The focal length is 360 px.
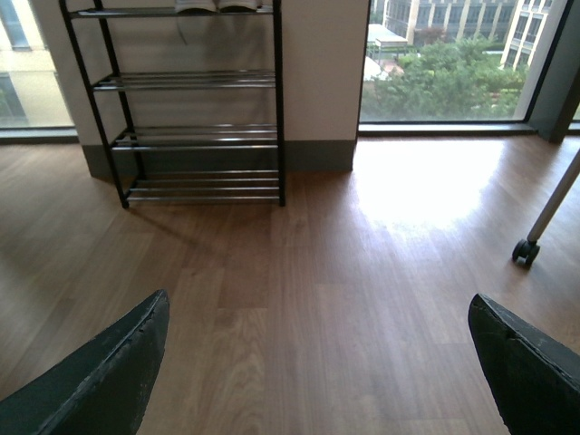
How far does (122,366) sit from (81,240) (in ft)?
3.393

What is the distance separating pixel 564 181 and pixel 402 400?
0.598 m

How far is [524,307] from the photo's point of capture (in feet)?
2.503

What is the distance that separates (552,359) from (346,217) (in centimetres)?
99.5

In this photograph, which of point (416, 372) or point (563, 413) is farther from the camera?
point (416, 372)

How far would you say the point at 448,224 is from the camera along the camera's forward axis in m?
1.019

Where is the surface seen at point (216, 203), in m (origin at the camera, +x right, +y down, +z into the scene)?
(-0.230, -0.057, 1.119)

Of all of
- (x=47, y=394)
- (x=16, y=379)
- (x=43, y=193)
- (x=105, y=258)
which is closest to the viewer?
(x=47, y=394)

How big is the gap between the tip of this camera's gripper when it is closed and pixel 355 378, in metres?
0.598

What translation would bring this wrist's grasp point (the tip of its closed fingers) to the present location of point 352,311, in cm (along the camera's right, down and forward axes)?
(12.4, 16.6, 65.8)

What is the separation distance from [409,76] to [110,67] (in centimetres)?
108.1

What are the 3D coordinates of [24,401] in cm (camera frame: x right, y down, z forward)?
(-4.6, 3.1, 6.1)

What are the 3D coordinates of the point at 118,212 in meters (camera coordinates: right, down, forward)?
(-0.516, -0.028, 1.078)

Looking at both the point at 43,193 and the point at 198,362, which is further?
the point at 43,193

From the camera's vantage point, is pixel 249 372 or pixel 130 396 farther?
pixel 249 372

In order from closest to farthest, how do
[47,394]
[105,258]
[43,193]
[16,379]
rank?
[47,394], [16,379], [105,258], [43,193]

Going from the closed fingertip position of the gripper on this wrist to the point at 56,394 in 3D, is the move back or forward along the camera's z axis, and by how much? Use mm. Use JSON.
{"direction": "back", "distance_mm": 39}

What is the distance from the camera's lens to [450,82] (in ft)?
4.762

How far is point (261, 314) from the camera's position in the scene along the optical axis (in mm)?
754

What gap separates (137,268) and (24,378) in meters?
0.306

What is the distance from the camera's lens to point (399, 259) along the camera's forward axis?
894mm

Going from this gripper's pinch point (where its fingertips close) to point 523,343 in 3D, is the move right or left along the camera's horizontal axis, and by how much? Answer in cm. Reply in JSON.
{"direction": "right", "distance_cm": 4.3}

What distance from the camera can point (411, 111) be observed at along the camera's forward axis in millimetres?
1512

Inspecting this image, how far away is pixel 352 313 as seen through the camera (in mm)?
754

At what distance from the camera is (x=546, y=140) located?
1523mm

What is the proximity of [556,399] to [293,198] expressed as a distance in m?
1.089

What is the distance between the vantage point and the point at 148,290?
0.812 meters
